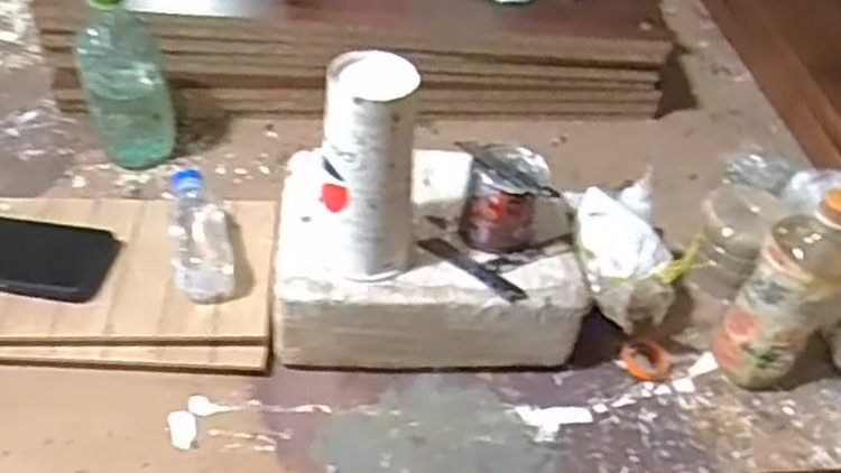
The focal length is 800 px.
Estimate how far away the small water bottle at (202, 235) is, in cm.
75.1
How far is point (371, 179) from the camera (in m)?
0.58
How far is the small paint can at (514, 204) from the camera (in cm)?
68.2
